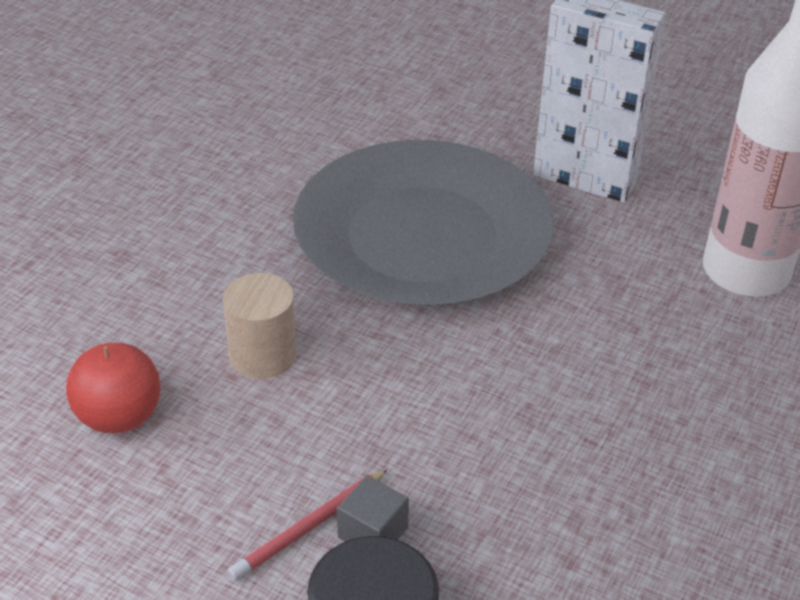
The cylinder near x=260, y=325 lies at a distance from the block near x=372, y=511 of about 18 centimetres.
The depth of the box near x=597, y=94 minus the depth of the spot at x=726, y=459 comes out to 16 centimetres.
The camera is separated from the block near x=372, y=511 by 86 centimetres.
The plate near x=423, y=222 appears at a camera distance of 113 centimetres.
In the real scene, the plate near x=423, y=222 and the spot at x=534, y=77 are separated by 27 centimetres, point to point.
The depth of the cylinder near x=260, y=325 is 95 centimetres.
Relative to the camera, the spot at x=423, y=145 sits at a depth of 119 centimetres.
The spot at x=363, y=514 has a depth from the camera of 85 centimetres.
